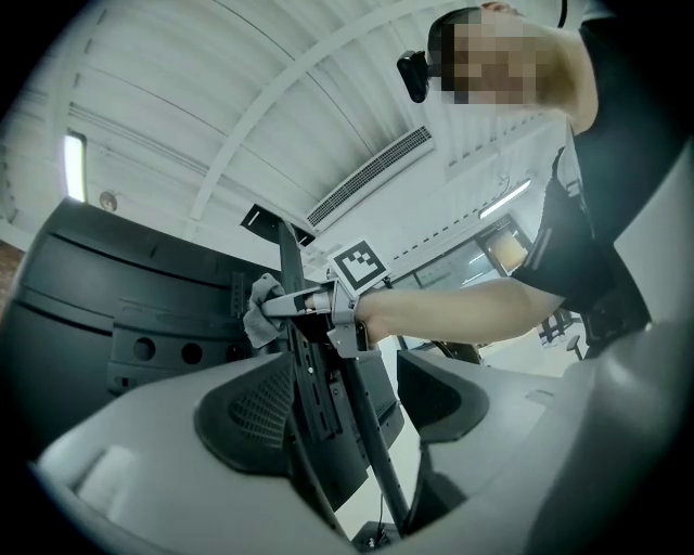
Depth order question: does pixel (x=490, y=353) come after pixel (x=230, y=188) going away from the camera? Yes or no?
yes
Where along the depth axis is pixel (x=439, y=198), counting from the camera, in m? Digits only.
2.25
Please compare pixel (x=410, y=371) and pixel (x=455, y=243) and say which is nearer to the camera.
pixel (x=410, y=371)
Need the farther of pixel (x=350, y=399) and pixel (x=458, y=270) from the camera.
pixel (x=458, y=270)
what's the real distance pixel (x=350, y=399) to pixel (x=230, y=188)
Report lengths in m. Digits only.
1.82
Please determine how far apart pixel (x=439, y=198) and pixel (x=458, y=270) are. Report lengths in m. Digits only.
1.82
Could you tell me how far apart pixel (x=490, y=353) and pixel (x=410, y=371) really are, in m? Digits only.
3.67
